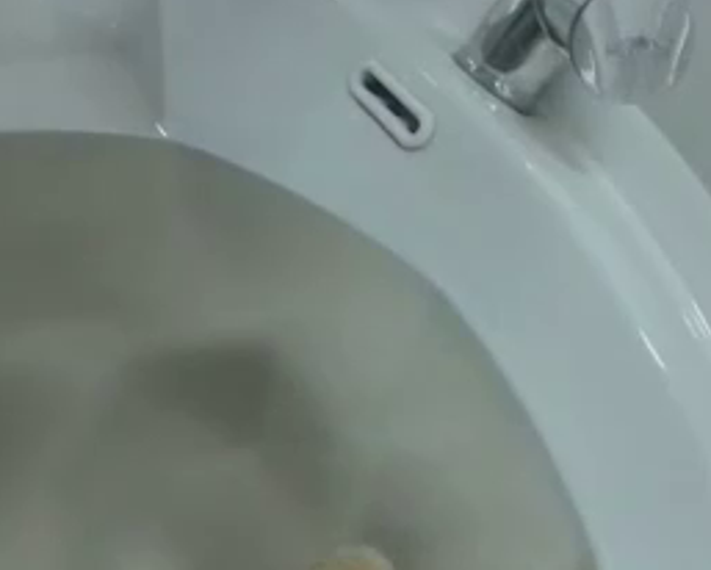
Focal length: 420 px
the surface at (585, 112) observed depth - 21.9 centimeters.
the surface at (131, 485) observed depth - 14.3 centimeters.
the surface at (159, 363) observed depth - 17.8 centimeters.
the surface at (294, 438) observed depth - 18.2 centimeters.
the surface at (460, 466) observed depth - 15.4 centimeters.
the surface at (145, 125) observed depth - 28.6 centimeters.
